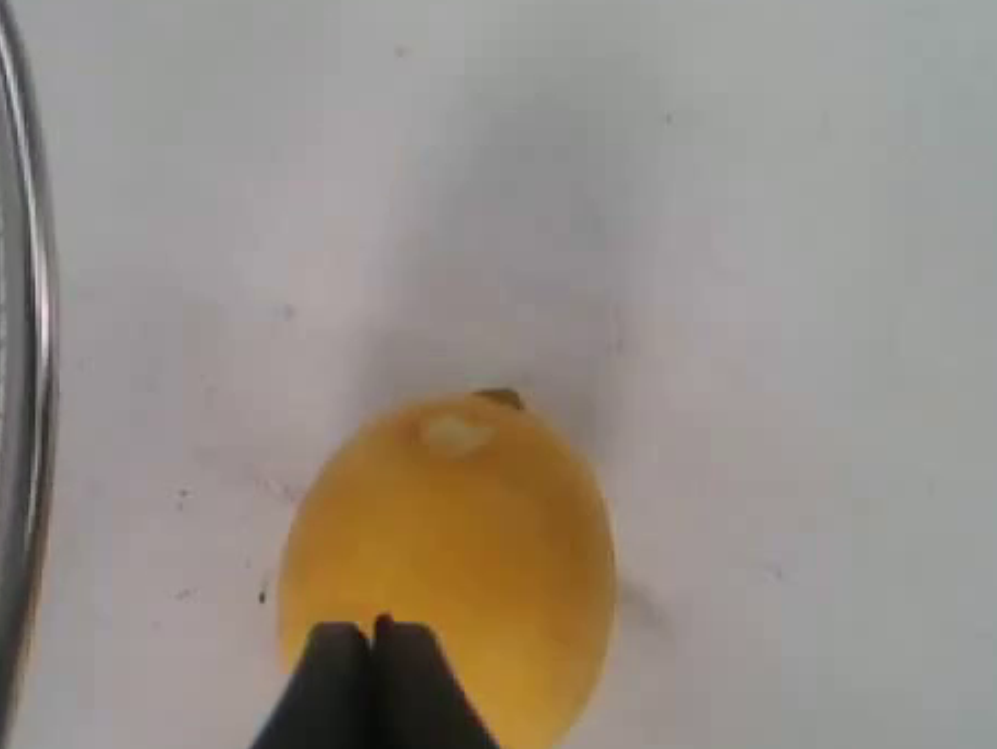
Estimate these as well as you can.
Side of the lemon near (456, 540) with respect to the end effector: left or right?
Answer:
right
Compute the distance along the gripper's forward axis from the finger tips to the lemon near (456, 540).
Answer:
4.2 cm
